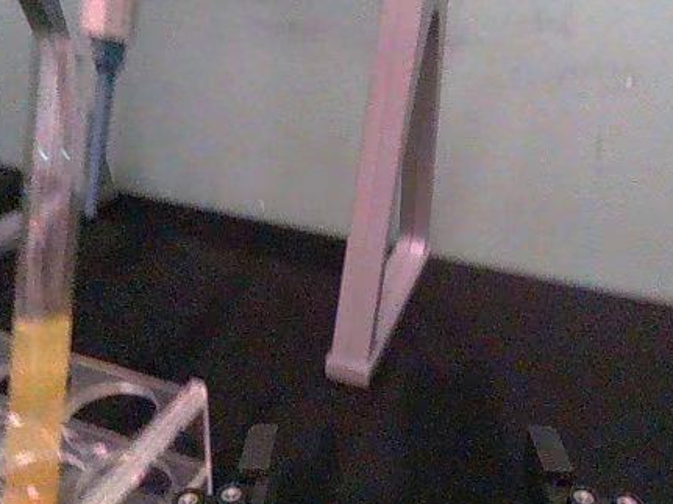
**Range to the surface at (x=640, y=272) (centimetres)? Roughly is fine. Digits only.**
44

**What's the depth to the surface at (x=622, y=309) (centimetres)? Roughly is fine. Digits only.**
43

**Need to know if the surface at (x=520, y=311) is further from the camera than the surface at (x=166, y=141). (Y/N)**
N.

